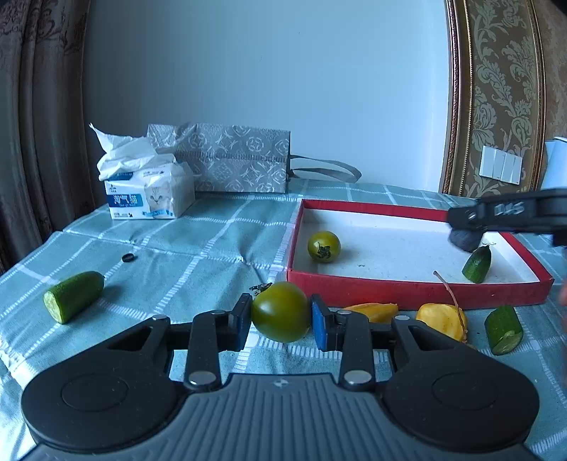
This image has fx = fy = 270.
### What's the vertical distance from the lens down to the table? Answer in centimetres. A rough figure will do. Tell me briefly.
The camera is at 15 cm.

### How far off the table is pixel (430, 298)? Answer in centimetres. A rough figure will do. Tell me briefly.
It's 2 cm up.

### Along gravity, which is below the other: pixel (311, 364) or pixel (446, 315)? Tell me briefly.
It's pixel (311, 364).

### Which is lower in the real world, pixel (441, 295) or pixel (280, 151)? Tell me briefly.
It's pixel (441, 295).

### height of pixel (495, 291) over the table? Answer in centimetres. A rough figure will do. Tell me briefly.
Its height is 3 cm.

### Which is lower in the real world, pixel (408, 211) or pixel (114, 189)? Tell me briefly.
Pixel (408, 211) is lower.

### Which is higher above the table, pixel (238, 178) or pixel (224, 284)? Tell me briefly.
It's pixel (238, 178).

